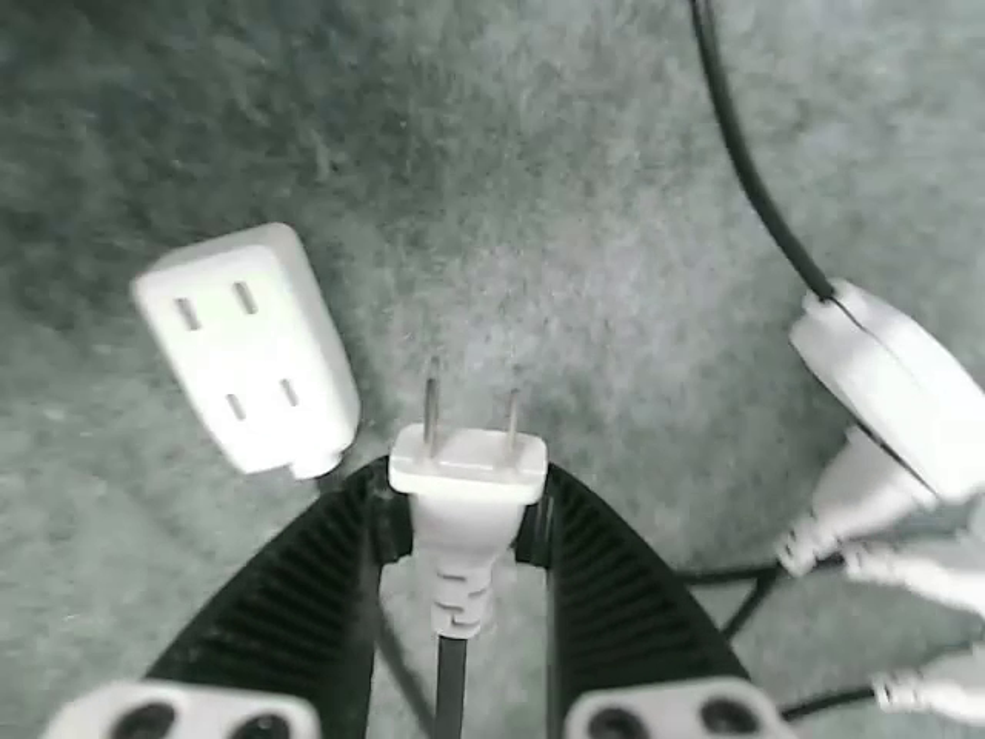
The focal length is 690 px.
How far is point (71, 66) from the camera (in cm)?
13.6
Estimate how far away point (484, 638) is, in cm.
20.1
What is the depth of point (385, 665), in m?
0.202
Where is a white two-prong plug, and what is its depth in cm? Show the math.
Pixel: (470, 481)
Edge pixels: (390, 476), (517, 531)
Apparent size = √((517 - 390)² + (531 - 476)²) = 138 px
Actual size ≈ 2.4 cm
Depth = focal length × actual size / apparent size = 690 × 2.4 / 138 = 12.0 cm
